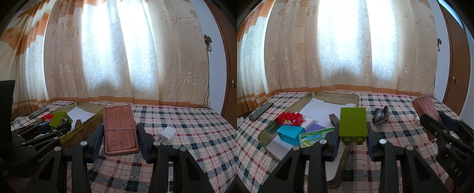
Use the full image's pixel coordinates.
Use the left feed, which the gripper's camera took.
Of the gold tin seen at (x=83, y=129) and the flat copper-coloured tin seen at (x=120, y=129), the one in front from the camera's view is the flat copper-coloured tin.
Of the white charger plug seen at (x=166, y=134) and the point at (x=65, y=67), nearest the camera position is the white charger plug seen at (x=166, y=134).
The distance from the camera to the point at (x=56, y=50) is 47.6 cm.
Straight-line distance, the flat copper-coloured tin seen at (x=120, y=129) to the white charger plug seen at (x=166, y=134): 17.6 cm.
From the viewpoint of this photo, the point at (x=92, y=176) is 13.2 cm away.
